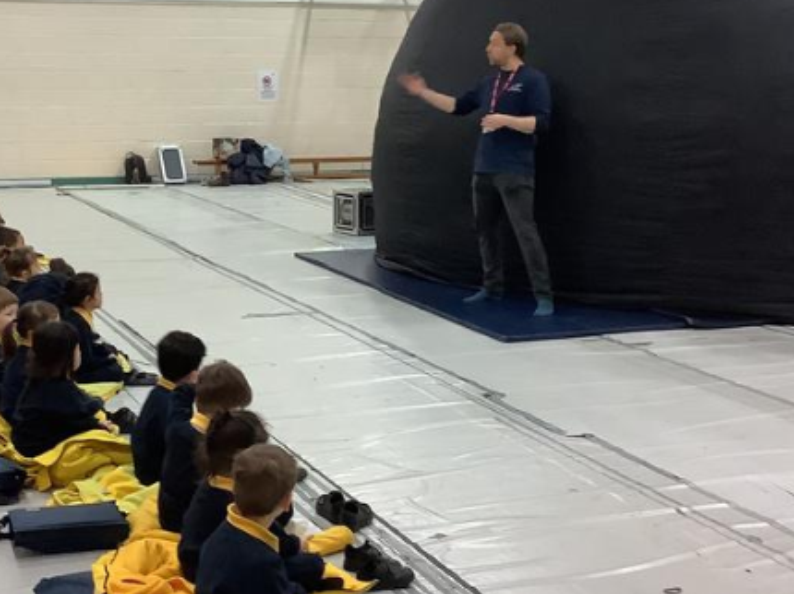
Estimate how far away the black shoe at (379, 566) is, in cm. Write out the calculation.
Opposite edges: (346, 549), (409, 587)
Physical size across the line of sight ≈ 24.2 cm
Size in the image = √((409 - 346)² + (587 - 549)²) = 74 px
Focal length ≈ 1240 px
Depth = focal length · physical size / size in the image = 1240 · 24.2 / 74 = 405.5 cm
